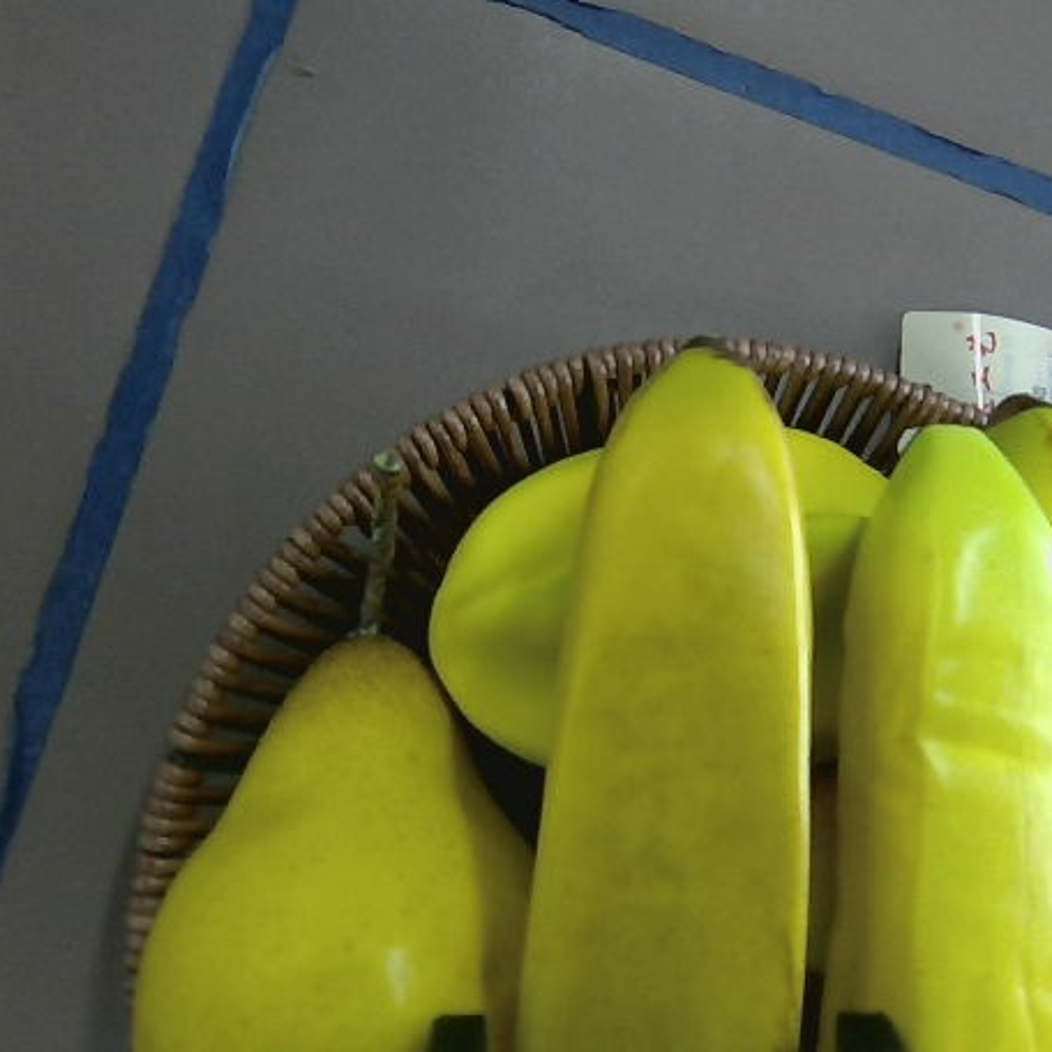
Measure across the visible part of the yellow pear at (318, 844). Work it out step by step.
Real size ≈ 5.4 cm
Edges: (204, 844), (522, 844)
Size in pixels = 522 - 204 = 318 px
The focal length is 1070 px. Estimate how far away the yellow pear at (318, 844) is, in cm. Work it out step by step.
Depth = focal length * real size / size in pixels = 1070 * 5.4 / 318 = 18.2 cm
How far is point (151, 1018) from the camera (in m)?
0.164
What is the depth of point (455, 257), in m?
0.254
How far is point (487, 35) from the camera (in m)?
0.259
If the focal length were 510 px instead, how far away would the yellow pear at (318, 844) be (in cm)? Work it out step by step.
Depth = focal length * real size / size in pixels = 510 * 5.4 / 318 = 8.7 cm
